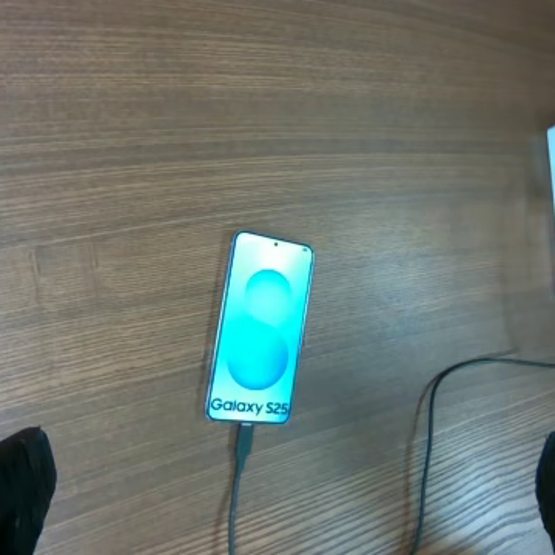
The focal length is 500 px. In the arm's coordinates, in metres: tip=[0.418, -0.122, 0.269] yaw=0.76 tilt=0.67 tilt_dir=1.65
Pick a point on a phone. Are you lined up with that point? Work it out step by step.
Phone: at (269, 272)
Where the gripper would land if lowered straight down: (117, 343)
Gap right in the picture ≈ 0.110 m
Gap up in the picture ≈ 0.053 m
Picture right, in the arm's axes = (cos(yaw), sin(yaw)) = (cos(0.76), sin(0.76)) = (0.725, 0.689)
Picture up, in the arm's axes = (-sin(yaw), cos(yaw)) = (-0.689, 0.725)
Move = gap right · picture right + gap up · picture up = 0.110 · (0.725, 0.689) + 0.053 · (-0.689, 0.725) = (0.043, 0.114) m
Target = tip + move = (0.418, -0.122) + (0.043, 0.114) = (0.461, -0.008) m
Distance to move = √(0.043² + 0.114²) = 0.122 m
Lined up (within 0.02 m)? 0.122 ≥ 0.02, so no
